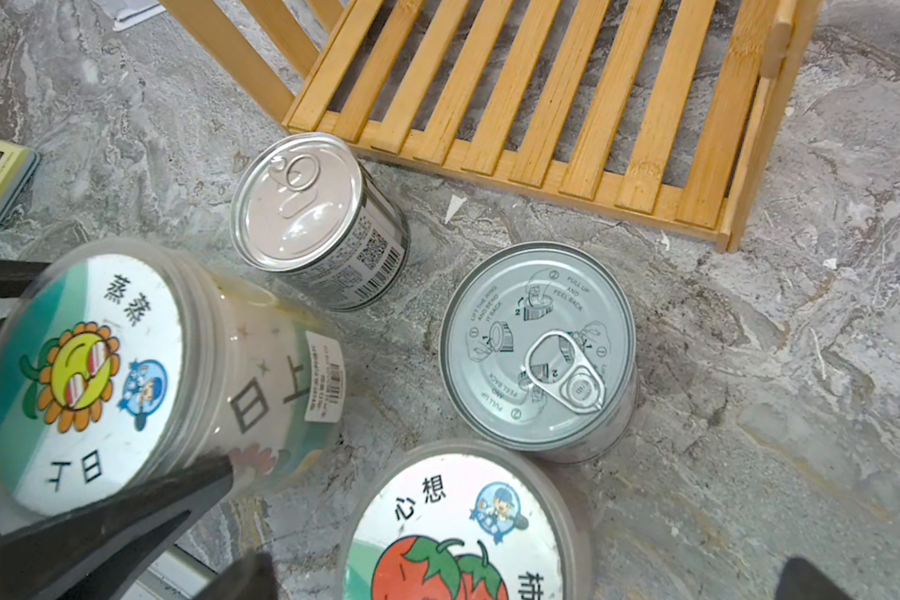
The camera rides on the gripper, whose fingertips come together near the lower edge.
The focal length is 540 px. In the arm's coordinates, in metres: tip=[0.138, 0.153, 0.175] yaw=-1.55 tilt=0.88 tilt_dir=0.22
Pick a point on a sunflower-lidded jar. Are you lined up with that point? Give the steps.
Sunflower-lidded jar: at (152, 365)
Going straight down, the gripper lands at: (612, 546)
Error right in the picture: about -0.122 m
Error up in the picture: about 0.049 m
Picture right, in the arm's axes = (cos(yaw), sin(yaw)) = (cos(-1.55), sin(-1.55)) = (0.021, -1.000)
Picture up, in the arm's axes = (-sin(yaw), cos(yaw)) = (1.000, 0.021)
Move = error right * picture right + error up * picture up = -0.122 * (0.021, -1.000) + 0.049 * (1.000, 0.021) = (0.046, 0.123) m
New position = tip + move = (0.138, 0.153) + (0.046, 0.123) = (0.184, 0.276) m
Distance to move = sqrt(0.046^2 + 0.123^2) = 0.131 m
Lined up (within 0.02 m)? 0.131 >= 0.02, so no
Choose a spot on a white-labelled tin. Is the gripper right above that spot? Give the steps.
White-labelled tin: at (317, 225)
Going straight down, the gripper lands at: (612, 546)
Error right in the picture: about -0.135 m
Error up in the picture: about 0.138 m
Picture right, in the arm's axes = (cos(yaw), sin(yaw)) = (cos(-1.55), sin(-1.55)) = (0.021, -1.000)
Picture up, in the arm's axes = (-sin(yaw), cos(yaw)) = (1.000, 0.021)
Move = error right * picture right + error up * picture up = -0.135 * (0.021, -1.000) + 0.138 * (1.000, 0.021) = (0.135, 0.138) m
New position = tip + move = (0.138, 0.153) + (0.135, 0.138) = (0.273, 0.291) m
Distance to move = sqrt(0.135^2 + 0.138^2) = 0.193 m
Lined up (within 0.02 m)? 0.193 >= 0.02, so no
